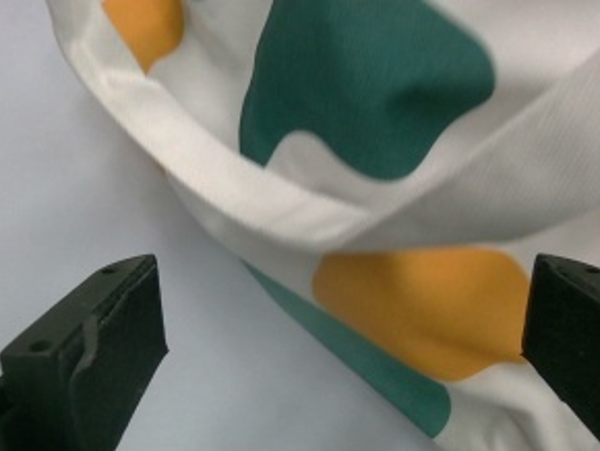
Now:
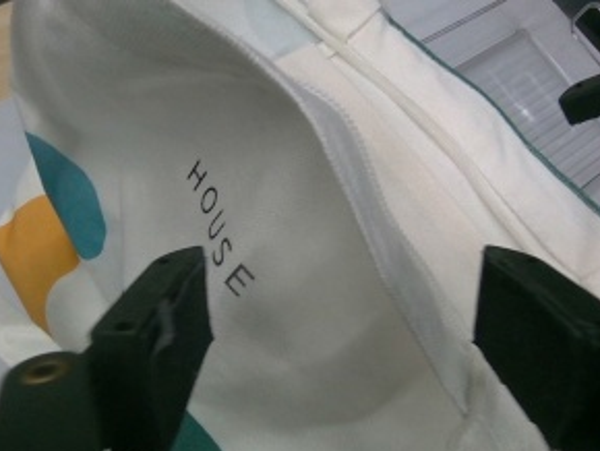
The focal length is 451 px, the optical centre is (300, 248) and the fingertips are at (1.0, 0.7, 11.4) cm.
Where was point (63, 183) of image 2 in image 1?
out of view
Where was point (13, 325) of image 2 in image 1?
[118, 70]
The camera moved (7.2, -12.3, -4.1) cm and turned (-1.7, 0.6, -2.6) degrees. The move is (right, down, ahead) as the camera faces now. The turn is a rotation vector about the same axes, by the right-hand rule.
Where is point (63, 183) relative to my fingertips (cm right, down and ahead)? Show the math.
Same point in image 1: out of view, so can't triangulate
Depth by eye ~ 23.1 cm
Right of the camera ~ -12.3 cm
Down from the camera ~ -3.4 cm
From the fingertips = (right, down, depth) - fingertips = (-12.3, -3.4, 23.1) - (1.0, 0.7, 11.4) = (-13.3, -4.1, 11.7) cm
Between the fingers? no
